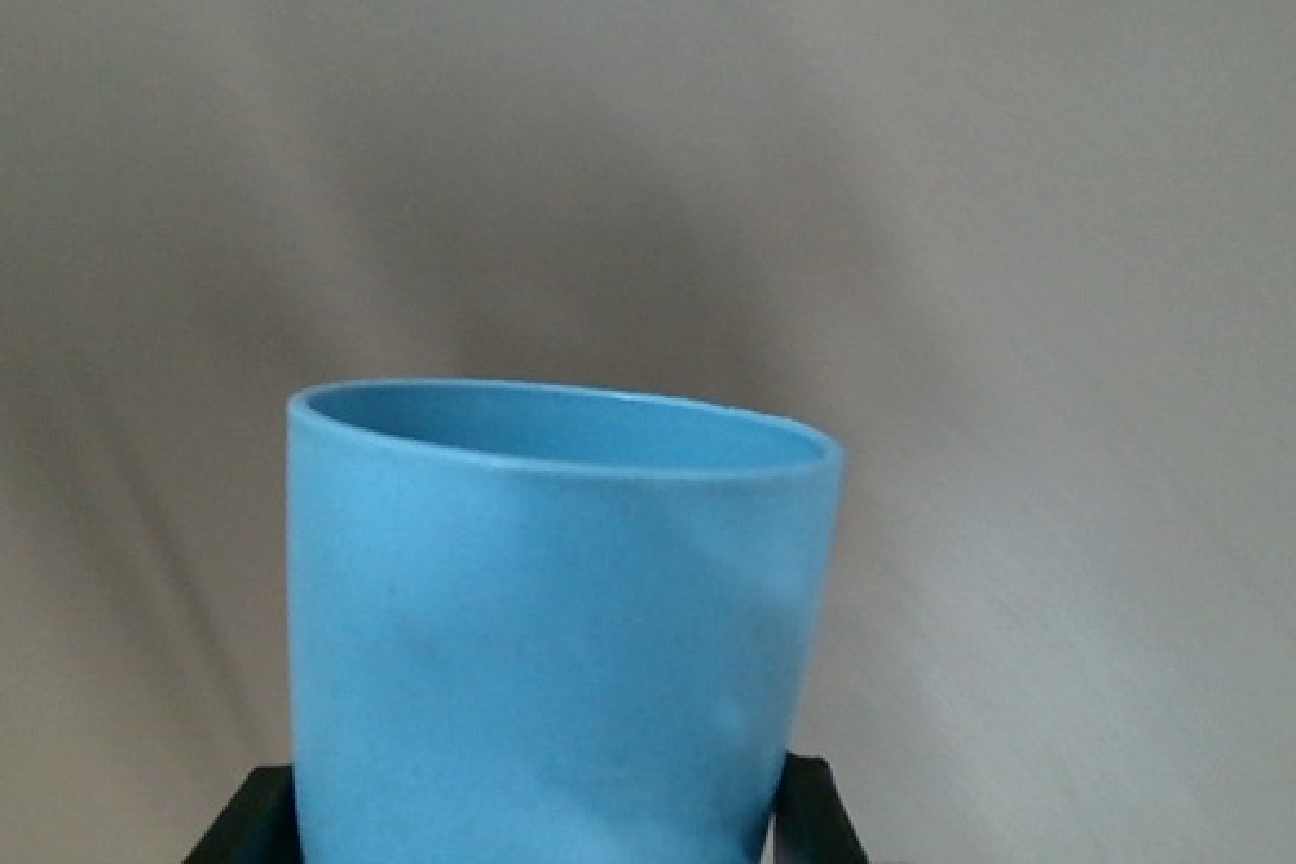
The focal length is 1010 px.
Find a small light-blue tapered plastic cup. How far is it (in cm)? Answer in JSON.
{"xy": [557, 583], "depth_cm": 11.5}
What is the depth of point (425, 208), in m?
0.270
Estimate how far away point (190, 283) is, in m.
0.285
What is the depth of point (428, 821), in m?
0.125
